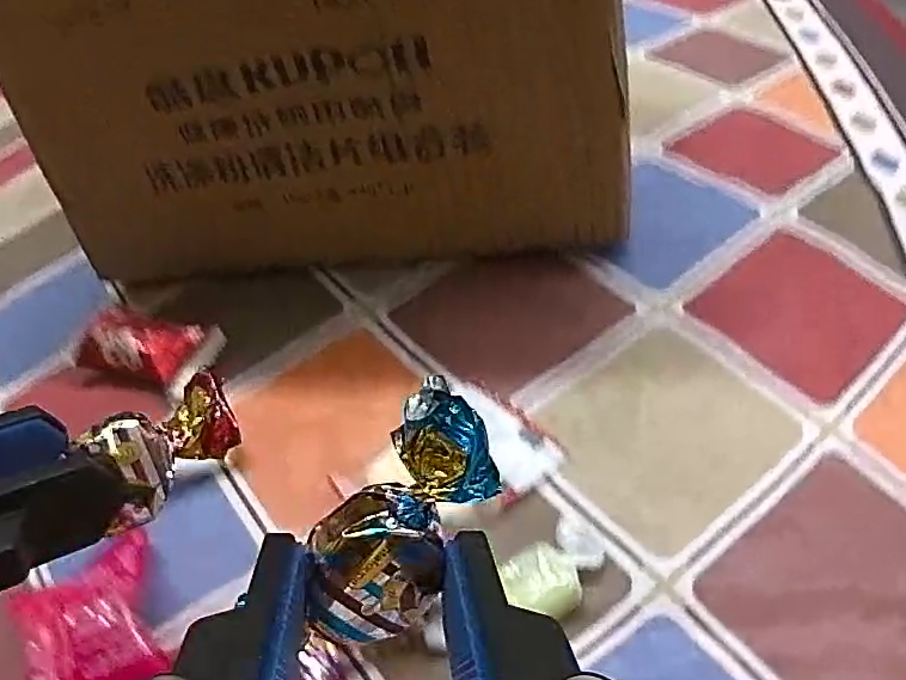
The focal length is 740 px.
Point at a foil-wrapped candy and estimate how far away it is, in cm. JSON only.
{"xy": [378, 543], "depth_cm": 12.1}
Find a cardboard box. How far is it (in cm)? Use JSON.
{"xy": [346, 51], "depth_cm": 22.4}
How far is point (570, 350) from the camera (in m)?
0.24
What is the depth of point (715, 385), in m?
0.22
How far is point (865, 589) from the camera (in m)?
0.16
